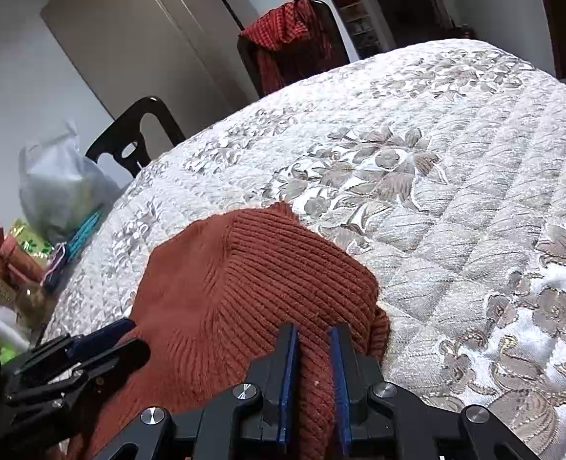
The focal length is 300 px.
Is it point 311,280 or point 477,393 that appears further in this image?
point 311,280

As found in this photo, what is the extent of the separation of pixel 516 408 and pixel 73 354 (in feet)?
0.854

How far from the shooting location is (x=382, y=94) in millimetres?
324

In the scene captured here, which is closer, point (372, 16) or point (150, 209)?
point (150, 209)

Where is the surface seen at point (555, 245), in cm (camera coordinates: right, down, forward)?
(13.6, 0.4, 10.5)

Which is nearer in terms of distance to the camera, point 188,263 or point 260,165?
point 188,263

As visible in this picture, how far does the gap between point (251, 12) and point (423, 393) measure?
1.884m

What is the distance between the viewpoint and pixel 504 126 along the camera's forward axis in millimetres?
183

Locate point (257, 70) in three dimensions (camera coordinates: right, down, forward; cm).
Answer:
(-10.8, -60.6, 102.8)

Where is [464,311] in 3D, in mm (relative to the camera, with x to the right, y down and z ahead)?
(82, 36, 114)

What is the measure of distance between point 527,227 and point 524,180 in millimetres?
41

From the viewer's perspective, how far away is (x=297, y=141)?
13.24 inches

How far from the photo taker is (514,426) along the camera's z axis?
68mm

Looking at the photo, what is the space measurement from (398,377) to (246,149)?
0.349 metres

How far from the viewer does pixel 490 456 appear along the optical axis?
0.134 feet

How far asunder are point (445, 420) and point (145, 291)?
0.217 meters

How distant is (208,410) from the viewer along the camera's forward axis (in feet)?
0.224

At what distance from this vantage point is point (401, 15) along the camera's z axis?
254.0 centimetres

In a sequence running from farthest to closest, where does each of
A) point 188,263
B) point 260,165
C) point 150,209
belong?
point 150,209 → point 260,165 → point 188,263

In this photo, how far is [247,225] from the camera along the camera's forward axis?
180 mm

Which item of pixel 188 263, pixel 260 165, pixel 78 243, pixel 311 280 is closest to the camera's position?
pixel 311 280

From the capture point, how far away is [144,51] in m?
0.985

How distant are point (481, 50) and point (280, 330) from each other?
0.464 meters
